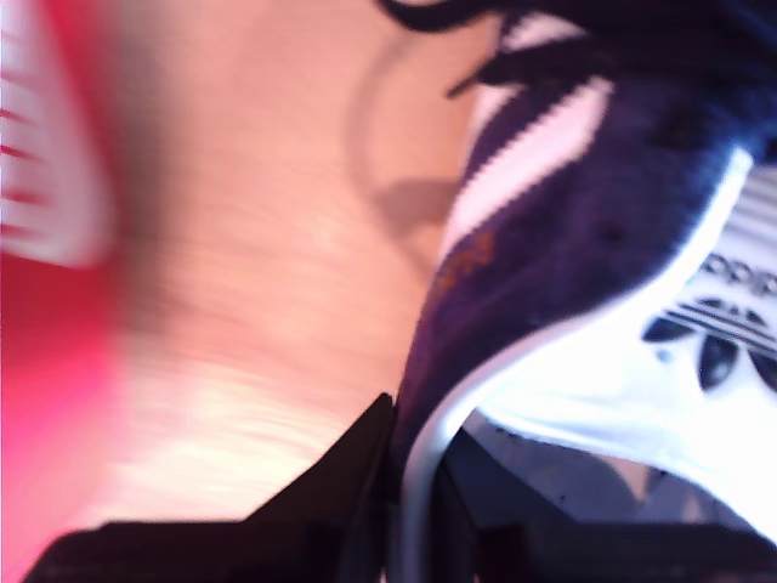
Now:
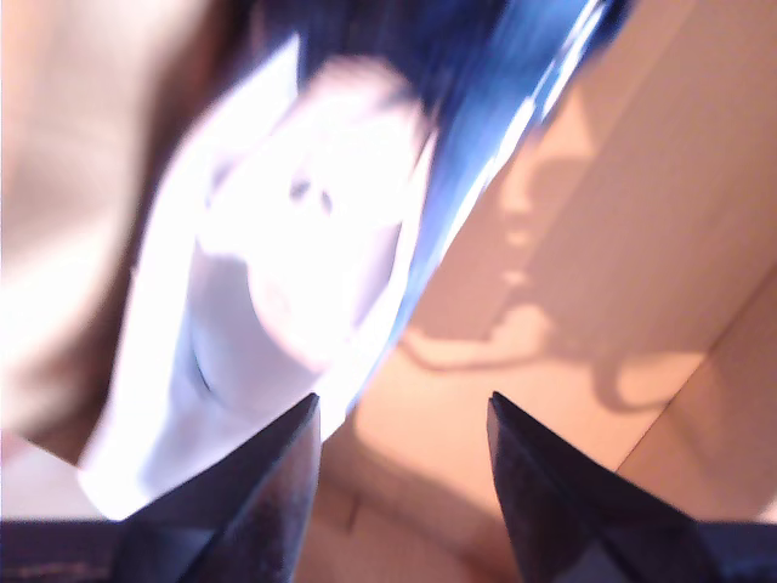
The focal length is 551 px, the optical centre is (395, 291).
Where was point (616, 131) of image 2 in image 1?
out of view
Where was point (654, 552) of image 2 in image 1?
on the gripper
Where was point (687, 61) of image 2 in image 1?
out of view
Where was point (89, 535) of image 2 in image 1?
on the gripper
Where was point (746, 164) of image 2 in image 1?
out of view
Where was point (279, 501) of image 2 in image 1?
on the gripper
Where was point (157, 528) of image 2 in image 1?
on the gripper
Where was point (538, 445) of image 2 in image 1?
on the gripper
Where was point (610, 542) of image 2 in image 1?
on the gripper
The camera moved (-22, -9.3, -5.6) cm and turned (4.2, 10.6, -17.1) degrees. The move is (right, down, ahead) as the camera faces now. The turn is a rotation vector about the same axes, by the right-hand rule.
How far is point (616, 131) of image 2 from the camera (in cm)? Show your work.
In image 1: out of view, so can't triangulate
Estimated depth: about 21.9 cm
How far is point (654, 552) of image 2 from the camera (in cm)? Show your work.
In image 1: it moves with the camera, so can't triangulate
Estimated depth: about 6.3 cm
